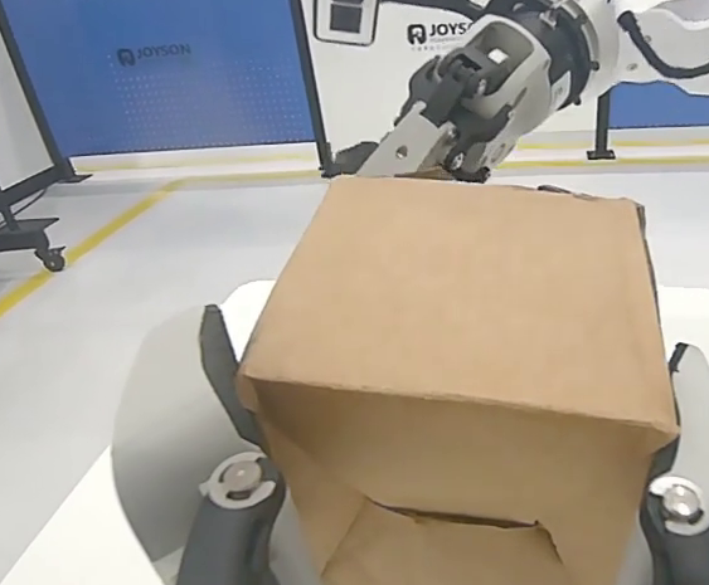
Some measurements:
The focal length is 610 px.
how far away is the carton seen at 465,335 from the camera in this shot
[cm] Approximately 11 cm.
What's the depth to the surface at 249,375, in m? It's about 0.11 m away.
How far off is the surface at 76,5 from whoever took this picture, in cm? It's 324 cm away.
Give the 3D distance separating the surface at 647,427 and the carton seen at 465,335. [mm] It comes to 36 mm.
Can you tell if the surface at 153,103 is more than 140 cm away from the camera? Yes.
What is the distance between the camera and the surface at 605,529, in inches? Its depth is about 4 in.
